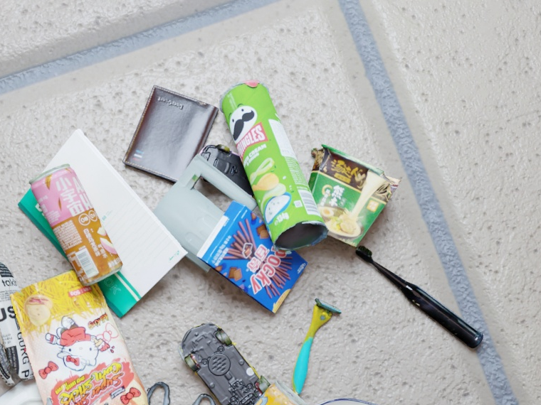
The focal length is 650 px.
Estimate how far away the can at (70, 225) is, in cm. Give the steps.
Opposite edges: (47, 171), (104, 279)
Physical size across the view: about 15.3 cm
Apparent size = sqrt((104 - 47)^2 + (279 - 171)^2) = 122 px
Depth = focal length * physical size / apparent size = 650 * 15.3 / 122 = 81.5 cm
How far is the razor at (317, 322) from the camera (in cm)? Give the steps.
Opposite edges: (333, 306), (293, 388)
Physical size across the view: about 12.5 cm
Apparent size = sqrt((333 - 293)^2 + (388 - 306)^2) = 91 px
Depth = focal length * physical size / apparent size = 650 * 12.5 / 91 = 89.3 cm
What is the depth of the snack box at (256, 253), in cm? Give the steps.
Opposite edges: (214, 228), (293, 287)
Physical size across the view: about 12.8 cm
Apparent size = sqrt((293 - 214)^2 + (287 - 228)^2) = 99 px
Depth = focal length * physical size / apparent size = 650 * 12.8 / 99 = 84.0 cm
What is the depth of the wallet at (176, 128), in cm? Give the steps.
Opposite edges: (187, 96), (154, 175)
Physical size across the view: about 11.8 cm
Apparent size = sqrt((187 - 154)^2 + (175 - 96)^2) = 86 px
Depth = focal length * physical size / apparent size = 650 * 11.8 / 86 = 89.2 cm
